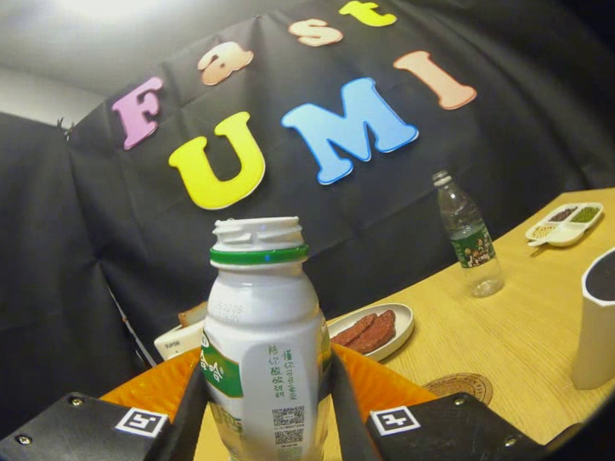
Input: Estimate how far from the lens point (146, 273) is. Roughly is fine.
Output: 836 mm
Input: Estimate the real-world distance between point (146, 273) and point (56, 197). Roughly is fine.
Output: 561 mm
Input: is point (453, 331) closer than 200 mm to the camera
Reply YES or NO.
Output: NO
Input: Identify the one closer to the camera: point (389, 151) or point (276, 431).
Output: point (276, 431)
Input: Work out how far point (453, 331) is from point (185, 292). Roughly is fine.
Output: 775 mm
